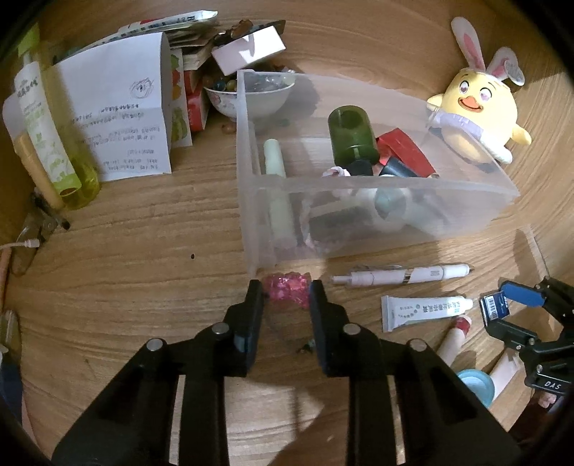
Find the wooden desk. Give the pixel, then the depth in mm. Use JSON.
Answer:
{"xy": [143, 251], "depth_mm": 135}

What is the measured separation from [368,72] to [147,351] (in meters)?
0.404

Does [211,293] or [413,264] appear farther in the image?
[413,264]

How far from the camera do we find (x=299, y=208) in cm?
8.8

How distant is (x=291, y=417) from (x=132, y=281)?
13.1cm

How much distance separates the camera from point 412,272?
0.136m

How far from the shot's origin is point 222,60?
16.8cm

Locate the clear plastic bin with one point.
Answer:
[251,200]

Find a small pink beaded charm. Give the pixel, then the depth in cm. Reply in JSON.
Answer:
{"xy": [287, 287], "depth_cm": 13.2}

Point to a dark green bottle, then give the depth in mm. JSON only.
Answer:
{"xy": [353, 134], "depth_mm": 167}

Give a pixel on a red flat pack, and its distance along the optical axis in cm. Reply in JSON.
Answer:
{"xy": [408, 152], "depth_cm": 20.1}

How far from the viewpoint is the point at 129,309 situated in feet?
0.360

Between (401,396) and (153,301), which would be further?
(153,301)

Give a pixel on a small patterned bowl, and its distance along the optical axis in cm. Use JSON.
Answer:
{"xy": [225, 103], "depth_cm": 19.6}

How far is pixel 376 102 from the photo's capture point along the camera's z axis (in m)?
0.200

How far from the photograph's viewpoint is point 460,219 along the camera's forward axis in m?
0.140

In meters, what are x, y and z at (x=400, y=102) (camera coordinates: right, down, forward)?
(0.133, -0.152, 0.200)

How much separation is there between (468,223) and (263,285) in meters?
0.186

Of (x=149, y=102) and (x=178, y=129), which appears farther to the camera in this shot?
(x=178, y=129)

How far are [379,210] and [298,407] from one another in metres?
0.114

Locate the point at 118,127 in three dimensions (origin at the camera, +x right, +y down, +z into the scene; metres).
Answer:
(-0.144, -0.090, 0.133)

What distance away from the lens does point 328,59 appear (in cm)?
24.4

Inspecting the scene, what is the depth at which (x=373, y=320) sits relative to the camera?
125mm
